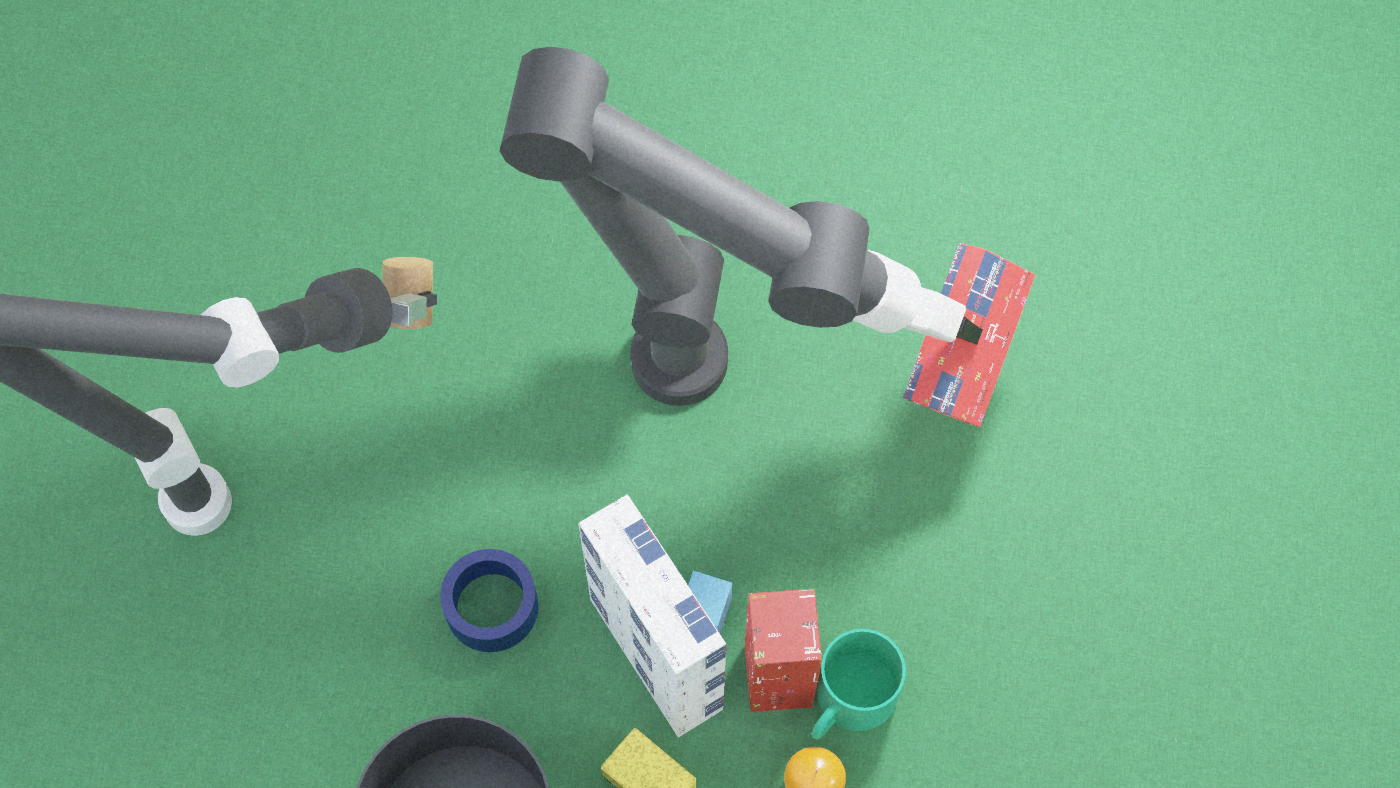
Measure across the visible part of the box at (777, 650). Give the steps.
True size: about 7.5 cm
Opposite edges: (745, 653), (820, 647)
Size in the image = sqrt((820 - 745)^2 + (653 - 647)^2) = 75 px
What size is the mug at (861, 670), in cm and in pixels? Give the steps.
True size: about 10.7 cm
Opposite edges: (855, 730), (866, 629)
Size in the image = sqrt((866 - 855)^2 + (730 - 629)^2) = 102 px
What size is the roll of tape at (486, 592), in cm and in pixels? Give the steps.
True size: about 11.0 cm
Opposite edges: (473, 552), (505, 648)
Size in the image = sqrt((505 - 473)^2 + (648 - 552)^2) = 101 px
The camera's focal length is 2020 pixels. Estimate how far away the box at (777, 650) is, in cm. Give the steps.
Distance from the camera = focal length * true size / size in the image = 2020 * 7.5 / 75 = 202.0 cm
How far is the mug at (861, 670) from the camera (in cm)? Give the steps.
Distance from the camera = focal length * true size / size in the image = 2020 * 10.7 / 102 = 211.9 cm
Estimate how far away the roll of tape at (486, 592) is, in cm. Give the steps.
Distance from the camera = focal length * true size / size in the image = 2020 * 11.0 / 101 = 220.0 cm
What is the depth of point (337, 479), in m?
2.277
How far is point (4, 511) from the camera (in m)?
2.262
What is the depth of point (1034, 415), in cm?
231.0
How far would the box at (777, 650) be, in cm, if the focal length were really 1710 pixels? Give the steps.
Distance from the camera = focal length * true size / size in the image = 1710 * 7.5 / 75 = 171.0 cm
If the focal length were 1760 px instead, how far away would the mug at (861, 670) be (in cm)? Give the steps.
Distance from the camera = focal length * true size / size in the image = 1760 * 10.7 / 102 = 184.6 cm
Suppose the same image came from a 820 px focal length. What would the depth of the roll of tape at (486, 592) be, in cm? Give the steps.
Distance from the camera = focal length * true size / size in the image = 820 * 11.0 / 101 = 89.3 cm
